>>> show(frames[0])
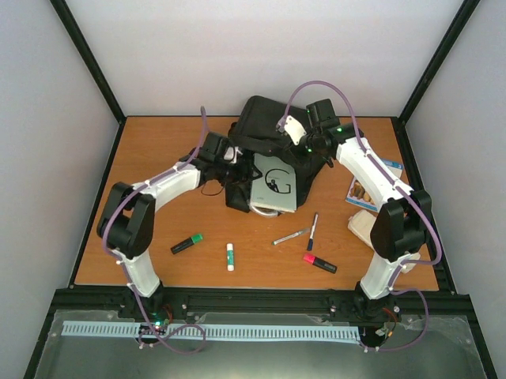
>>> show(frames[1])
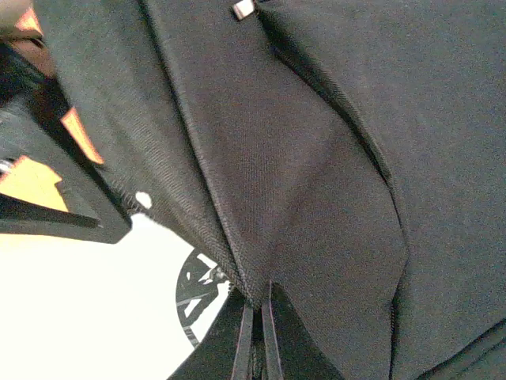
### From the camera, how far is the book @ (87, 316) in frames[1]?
24.8cm

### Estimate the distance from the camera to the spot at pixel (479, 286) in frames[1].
22.3cm

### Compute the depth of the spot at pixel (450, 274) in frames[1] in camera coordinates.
22.1cm

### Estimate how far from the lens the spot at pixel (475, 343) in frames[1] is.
22.2cm

